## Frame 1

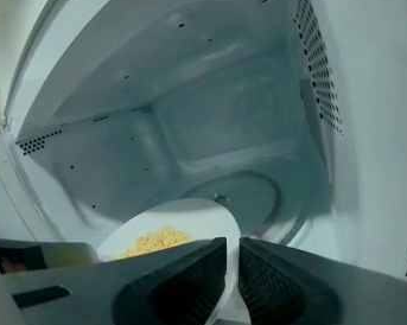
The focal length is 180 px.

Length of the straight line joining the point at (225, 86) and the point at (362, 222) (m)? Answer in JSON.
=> {"estimate_m": 0.300}
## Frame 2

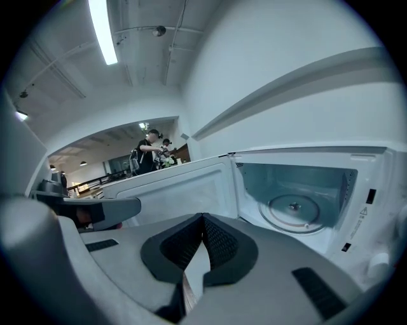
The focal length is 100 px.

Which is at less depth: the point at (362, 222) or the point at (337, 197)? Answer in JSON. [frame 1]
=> {"estimate": "point at (362, 222)"}
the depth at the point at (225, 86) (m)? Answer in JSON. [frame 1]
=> {"estimate_m": 0.301}
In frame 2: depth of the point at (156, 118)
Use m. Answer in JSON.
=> {"estimate_m": 2.189}
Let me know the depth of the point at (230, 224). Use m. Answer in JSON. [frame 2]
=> {"estimate_m": 0.079}
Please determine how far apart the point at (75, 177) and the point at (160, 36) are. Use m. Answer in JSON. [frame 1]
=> {"estimate_m": 0.220}
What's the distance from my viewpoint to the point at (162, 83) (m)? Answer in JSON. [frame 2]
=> {"estimate_m": 2.154}
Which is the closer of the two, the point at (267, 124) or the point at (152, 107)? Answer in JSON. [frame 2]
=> {"estimate": "point at (267, 124)"}
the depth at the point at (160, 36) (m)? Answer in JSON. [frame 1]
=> {"estimate_m": 0.139}
